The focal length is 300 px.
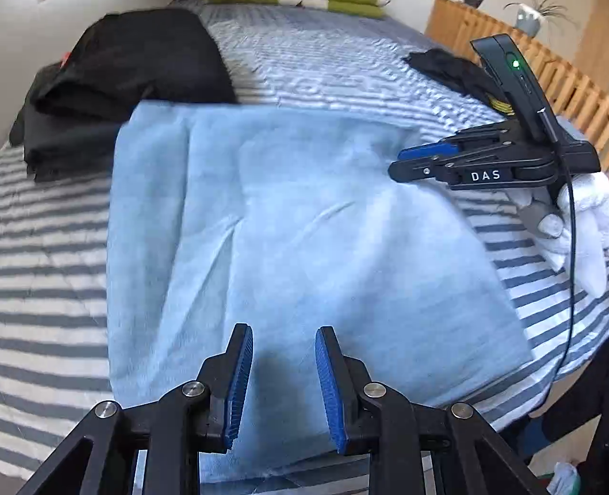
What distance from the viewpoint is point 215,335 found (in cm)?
14.1

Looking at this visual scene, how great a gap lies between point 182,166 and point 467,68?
0.739 metres

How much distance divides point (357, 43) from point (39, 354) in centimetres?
84.6

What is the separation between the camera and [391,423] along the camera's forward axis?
65 millimetres

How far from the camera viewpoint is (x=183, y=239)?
6.48 inches

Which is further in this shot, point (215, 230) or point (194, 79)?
point (194, 79)

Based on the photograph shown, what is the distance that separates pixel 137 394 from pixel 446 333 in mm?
179

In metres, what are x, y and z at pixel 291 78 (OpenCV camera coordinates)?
(-0.016, -0.251, 0.386)

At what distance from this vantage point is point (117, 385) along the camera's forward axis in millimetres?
116

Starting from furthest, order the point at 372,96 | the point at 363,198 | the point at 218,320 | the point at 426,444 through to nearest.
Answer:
the point at 372,96, the point at 363,198, the point at 218,320, the point at 426,444

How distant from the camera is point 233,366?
9.4 centimetres

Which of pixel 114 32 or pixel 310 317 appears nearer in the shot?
pixel 310 317

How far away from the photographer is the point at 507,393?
0.525ft

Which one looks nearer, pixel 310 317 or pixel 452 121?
pixel 310 317

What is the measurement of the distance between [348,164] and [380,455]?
19.8cm

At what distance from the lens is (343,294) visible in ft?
0.538

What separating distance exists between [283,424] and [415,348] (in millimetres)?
86

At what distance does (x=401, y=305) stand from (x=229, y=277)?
0.334ft

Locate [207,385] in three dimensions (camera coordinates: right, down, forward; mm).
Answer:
(-30, 43, 82)

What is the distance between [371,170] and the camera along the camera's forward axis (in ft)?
0.727

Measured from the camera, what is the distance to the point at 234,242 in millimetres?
170

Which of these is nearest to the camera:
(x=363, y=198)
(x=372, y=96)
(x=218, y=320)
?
(x=218, y=320)

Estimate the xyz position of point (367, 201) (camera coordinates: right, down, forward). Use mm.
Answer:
(44, -33, 203)
